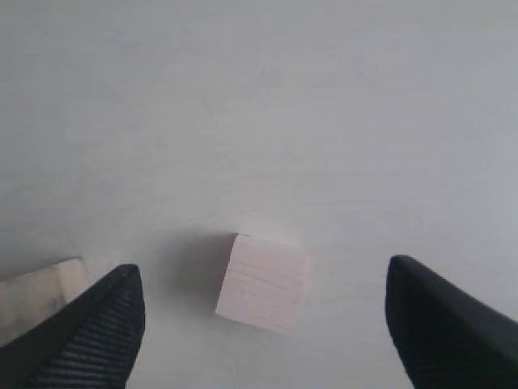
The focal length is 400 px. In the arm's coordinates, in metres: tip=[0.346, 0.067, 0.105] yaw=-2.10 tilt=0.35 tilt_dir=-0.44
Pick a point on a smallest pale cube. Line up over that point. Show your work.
Smallest pale cube: at (267, 273)
Where the gripper would land: (262, 243)
Offset right in the picture ≈ 0.002 m
Offset up in the picture ≈ -0.014 m
Picture right, in the arm's axes = (cos(yaw), sin(yaw)) = (cos(-2.10), sin(-2.10)) = (-0.505, -0.863)
Picture up, in the arm's axes = (-sin(yaw), cos(yaw)) = (0.863, -0.505)
Move = offset right * picture right + offset up * picture up = 0.002 * (-0.505, -0.863) + (-0.014) * (0.863, -0.505) = (-0.013, 0.005) m
Goal = tip + move = (0.346, 0.067) + (-0.013, 0.005) = (0.333, 0.072) m
Distance to move = sqrt((-0.013)^2 + 0.005^2) = 0.014 m
Lined up already (within 0.02 m)? 0.014 < 0.02, so yes
